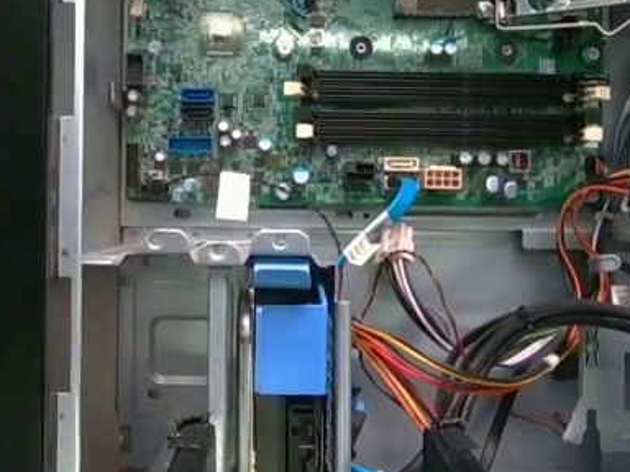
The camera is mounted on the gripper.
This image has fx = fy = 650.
- Which of these is closer to the viewer: the metal drive cage @ 220,381 or the motherboard @ 404,4? Tell me briefly.
- The metal drive cage, I think.
- Which of the two, point 179,192 or the disk @ 289,356, is further from the camera? Answer in a sentence.
- That's point 179,192.
- Could you tell me how far apart the metal drive cage @ 220,381 and the motherboard @ 404,4 really are? Tell me briefly.
- Estimated: 22.8 cm.
- I want to know how far point 332,461 is from the camera. Tell me briefly.
- Approximately 20.4 cm.
- Is point 228,392 less than 47 cm away from where the picture was taken? Return a boolean.
- true
- Find the distance between point 599,331 and the disk @ 289,356. Tell me briefly.
- Somewhere around 17.5 cm.
- How far back from the lens is point 271,82? Answer in a sentence.
- Point 271,82 sits about 33.1 cm away.
